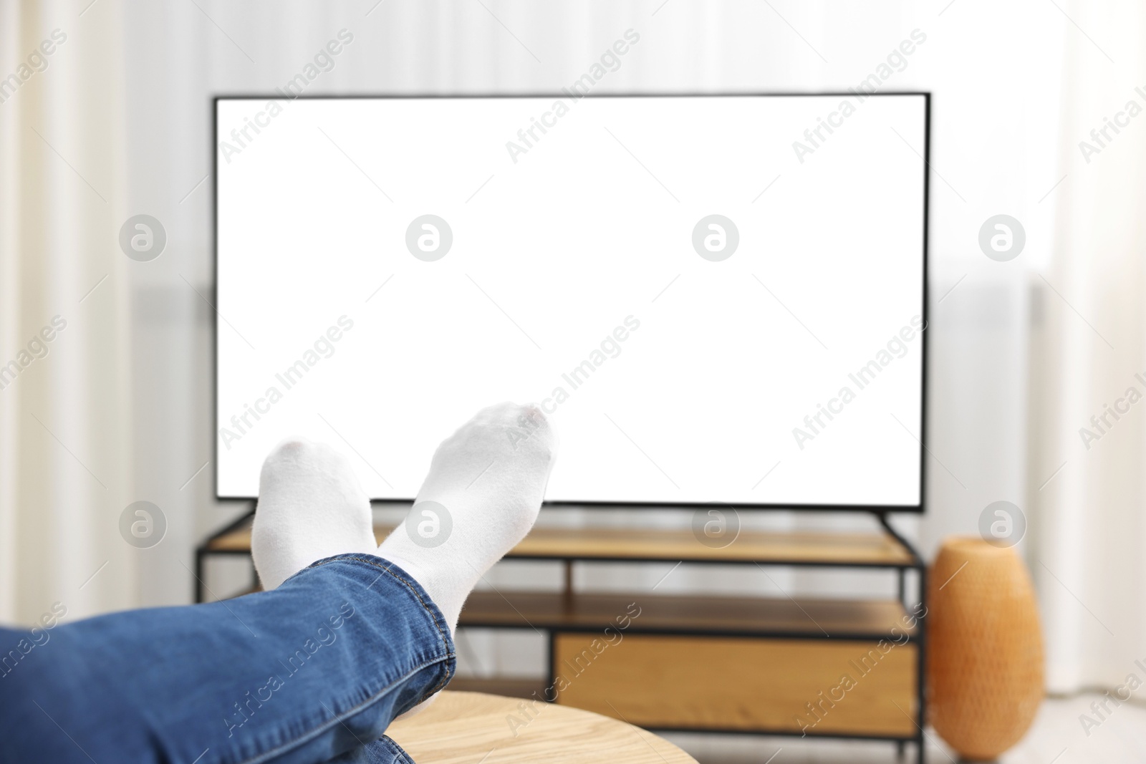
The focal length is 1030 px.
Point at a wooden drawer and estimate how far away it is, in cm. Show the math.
Pixel: (743, 684)
Edge pixels: (554, 674), (915, 691)
Apparent span = √((915 - 554)² + (691 - 674)²) = 361 px
True span ≈ 51.2 cm
Depth = focal length × true span / apparent span = 1030 × 51.2 / 361 = 146.1 cm
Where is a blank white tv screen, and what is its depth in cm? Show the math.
Pixel: (582, 288)
Edge pixels: (221, 266), (920, 311)
Apparent span = √((920 - 221)² + (311 - 266)²) = 700 px
True span ≈ 106.7 cm
Depth = focal length × true span / apparent span = 1030 × 106.7 / 700 = 157.0 cm
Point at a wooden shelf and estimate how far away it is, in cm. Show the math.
Pixel: (676, 544)
Edge pixels: (206, 544), (911, 555)
Apparent span = √((911 - 206)² + (555 - 544)²) = 705 px
True span ≈ 104.8 cm
Depth = focal length × true span / apparent span = 1030 × 104.8 / 705 = 153.1 cm
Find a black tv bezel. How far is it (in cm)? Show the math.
Pixel: (561, 503)
Edge pixels: (211, 223), (927, 326)
Apparent span = √((927 - 211)² + (326 - 223)²) = 723 px
True span ≈ 109.2 cm
Depth = focal length × true span / apparent span = 1030 × 109.2 / 723 = 155.6 cm
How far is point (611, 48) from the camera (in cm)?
172.8
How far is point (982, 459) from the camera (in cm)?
173.6
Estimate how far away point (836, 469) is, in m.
1.57
